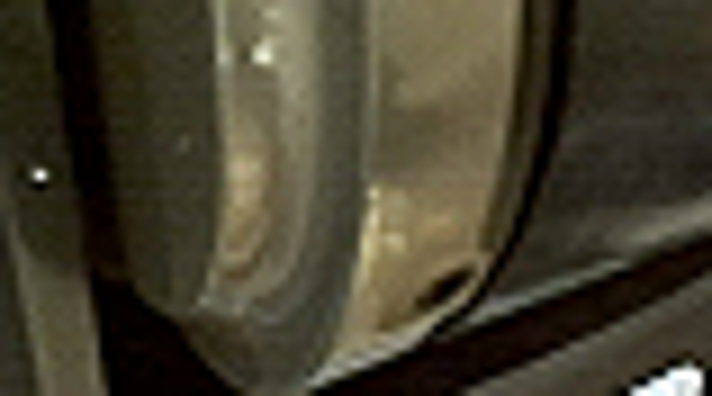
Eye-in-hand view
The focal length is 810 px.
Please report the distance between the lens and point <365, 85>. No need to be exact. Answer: Approximately 7 cm.
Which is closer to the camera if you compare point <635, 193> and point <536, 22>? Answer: It looks like point <536, 22> is nearer.
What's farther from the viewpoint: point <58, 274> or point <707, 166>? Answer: Point <58, 274>, by depth.
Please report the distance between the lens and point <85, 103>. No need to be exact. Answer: That's 12 cm.
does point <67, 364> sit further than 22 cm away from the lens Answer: no
